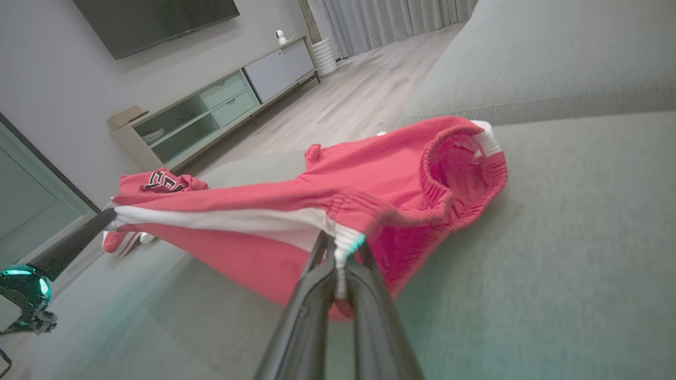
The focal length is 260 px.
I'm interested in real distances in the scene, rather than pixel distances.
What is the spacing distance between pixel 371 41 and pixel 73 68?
3120 millimetres

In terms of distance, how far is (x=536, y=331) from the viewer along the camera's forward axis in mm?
121

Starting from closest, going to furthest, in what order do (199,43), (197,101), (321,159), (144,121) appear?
(321,159)
(144,121)
(197,101)
(199,43)

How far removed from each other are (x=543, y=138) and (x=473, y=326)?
20.4 cm

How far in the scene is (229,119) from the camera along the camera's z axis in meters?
2.110

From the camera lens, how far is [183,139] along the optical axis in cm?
197.6

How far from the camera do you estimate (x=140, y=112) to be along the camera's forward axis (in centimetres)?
181.6

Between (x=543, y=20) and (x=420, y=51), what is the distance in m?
2.150

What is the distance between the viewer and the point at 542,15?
0.568 meters

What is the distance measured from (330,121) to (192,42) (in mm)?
1471

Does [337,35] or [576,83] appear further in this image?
[337,35]

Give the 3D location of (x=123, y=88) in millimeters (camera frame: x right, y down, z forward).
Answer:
(-1532, -872, 1798)

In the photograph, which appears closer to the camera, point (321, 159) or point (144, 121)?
point (321, 159)

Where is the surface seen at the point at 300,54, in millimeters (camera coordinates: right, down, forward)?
(-390, -1620, 2660)

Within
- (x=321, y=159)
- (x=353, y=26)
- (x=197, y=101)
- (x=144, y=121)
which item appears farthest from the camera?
(x=353, y=26)

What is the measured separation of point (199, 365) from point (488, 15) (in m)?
1.127

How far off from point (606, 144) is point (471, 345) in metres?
0.204

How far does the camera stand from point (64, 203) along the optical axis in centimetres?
181.7

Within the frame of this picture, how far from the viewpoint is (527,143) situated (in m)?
0.237

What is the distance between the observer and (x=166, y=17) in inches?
74.39

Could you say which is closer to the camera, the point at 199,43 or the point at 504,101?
the point at 504,101

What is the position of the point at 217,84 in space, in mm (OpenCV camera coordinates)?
(-937, -991, 2008)

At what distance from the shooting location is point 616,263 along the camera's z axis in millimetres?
128
